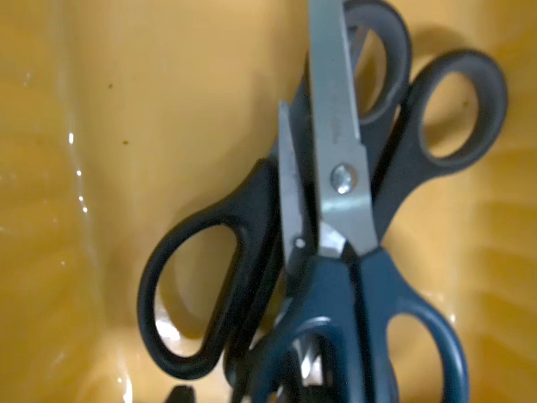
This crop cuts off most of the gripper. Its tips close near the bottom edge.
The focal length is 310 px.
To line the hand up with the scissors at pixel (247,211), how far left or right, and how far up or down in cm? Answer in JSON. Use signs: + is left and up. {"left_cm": 0, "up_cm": 5}
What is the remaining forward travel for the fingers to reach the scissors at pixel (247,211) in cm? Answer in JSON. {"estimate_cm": 3}
